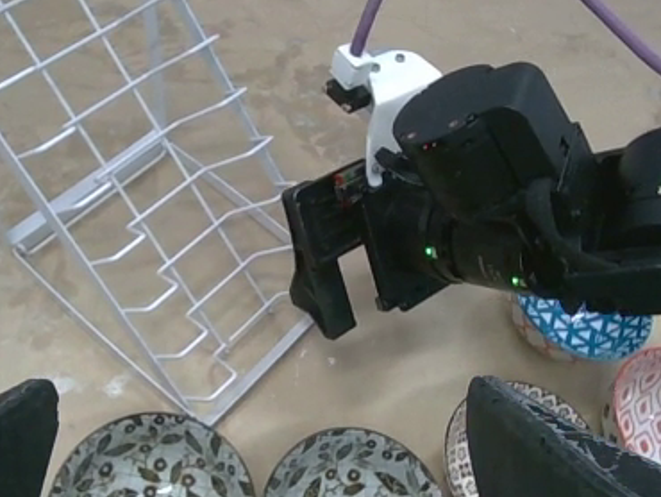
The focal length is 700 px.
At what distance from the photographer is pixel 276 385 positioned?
19.64 inches

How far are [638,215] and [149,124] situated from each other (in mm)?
422

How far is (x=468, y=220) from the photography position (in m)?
0.34

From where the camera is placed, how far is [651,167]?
0.32 m

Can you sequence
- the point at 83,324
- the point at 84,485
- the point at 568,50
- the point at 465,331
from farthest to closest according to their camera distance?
the point at 568,50 > the point at 465,331 > the point at 83,324 > the point at 84,485

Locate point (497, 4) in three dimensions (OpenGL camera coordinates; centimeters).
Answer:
(18.9, 27.6, -80.7)

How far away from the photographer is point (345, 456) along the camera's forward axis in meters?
0.45

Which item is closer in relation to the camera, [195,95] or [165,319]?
[165,319]

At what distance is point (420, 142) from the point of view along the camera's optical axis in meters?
0.32

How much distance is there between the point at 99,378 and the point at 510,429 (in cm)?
40.6

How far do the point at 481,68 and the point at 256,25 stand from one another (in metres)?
0.41

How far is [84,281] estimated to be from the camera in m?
0.51

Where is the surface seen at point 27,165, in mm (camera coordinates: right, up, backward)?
(-242, 66, -546)

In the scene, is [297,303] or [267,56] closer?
[297,303]

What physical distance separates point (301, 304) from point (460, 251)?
0.15 metres

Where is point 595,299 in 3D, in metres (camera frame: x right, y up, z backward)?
(0.124, -0.024, -0.329)

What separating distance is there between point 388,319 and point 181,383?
0.17 m

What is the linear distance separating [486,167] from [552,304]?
23.5 cm

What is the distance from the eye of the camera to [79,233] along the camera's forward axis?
527 mm

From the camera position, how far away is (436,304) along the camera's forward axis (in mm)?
569

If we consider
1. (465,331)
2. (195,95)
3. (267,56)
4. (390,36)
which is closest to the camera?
(465,331)

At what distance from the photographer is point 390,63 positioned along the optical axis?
414 millimetres
